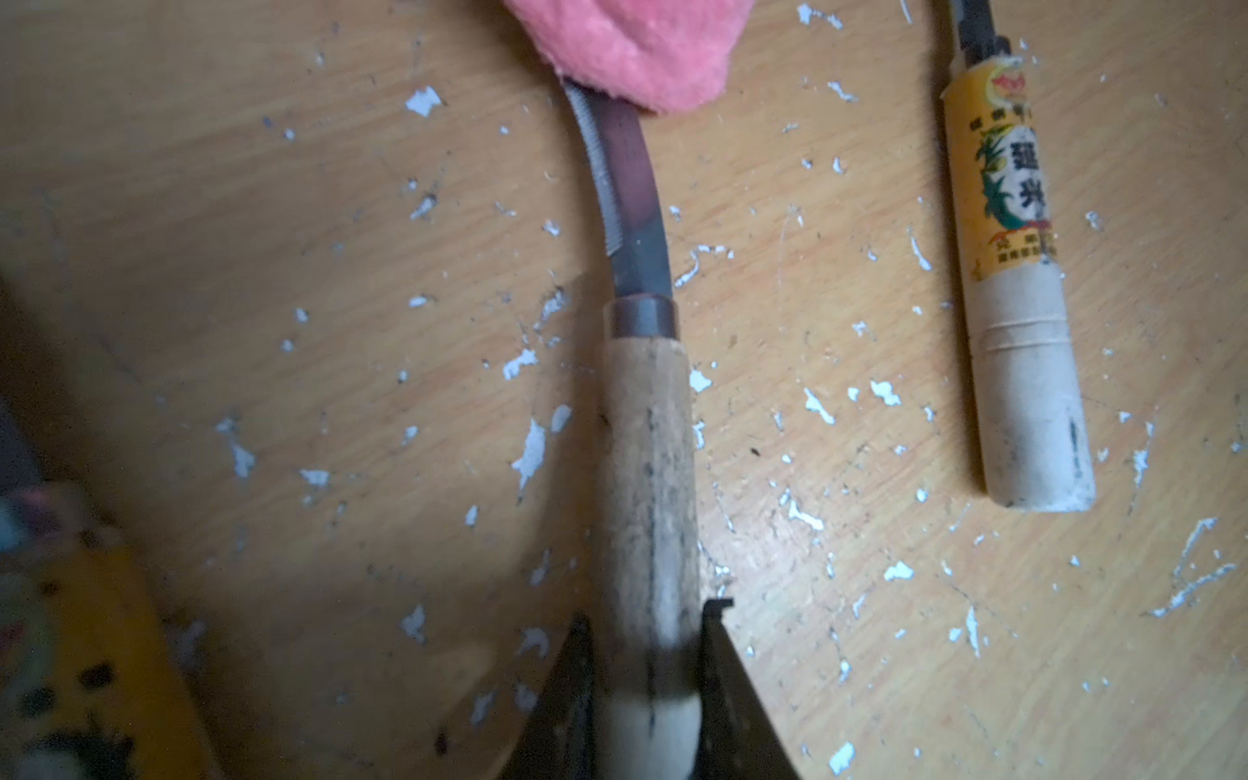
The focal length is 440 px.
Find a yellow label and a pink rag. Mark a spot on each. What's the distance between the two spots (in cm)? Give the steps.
Yellow label: pixel (994, 158), depth ≈ 13.2 cm
Pink rag: pixel (647, 50), depth ≈ 9.6 cm
Difference in the image plane ≈ 10.6 cm
Depth difference = 13.2 − 9.6 = 3.6 cm
Distance = √(difference in the image plane² + depth difference²) = √(10.6² + 3.6²) = 11.2 cm
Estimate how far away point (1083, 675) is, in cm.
14.7
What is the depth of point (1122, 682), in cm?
15.2
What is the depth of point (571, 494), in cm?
10.5
